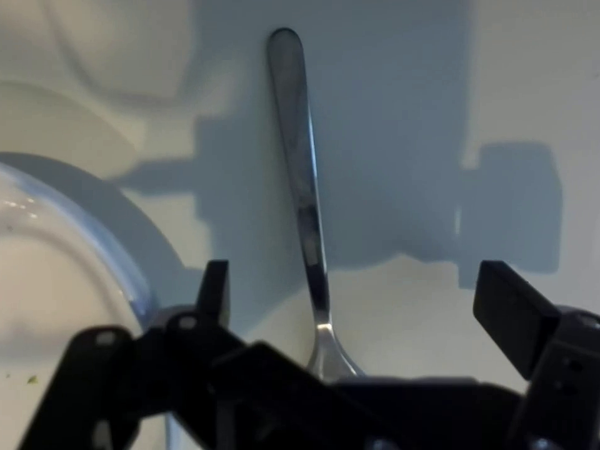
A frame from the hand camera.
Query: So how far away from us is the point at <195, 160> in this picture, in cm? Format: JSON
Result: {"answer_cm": 18.4}
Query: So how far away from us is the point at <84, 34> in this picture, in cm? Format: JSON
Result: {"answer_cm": 18.2}
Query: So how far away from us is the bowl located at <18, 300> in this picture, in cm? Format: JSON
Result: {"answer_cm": 18.6}
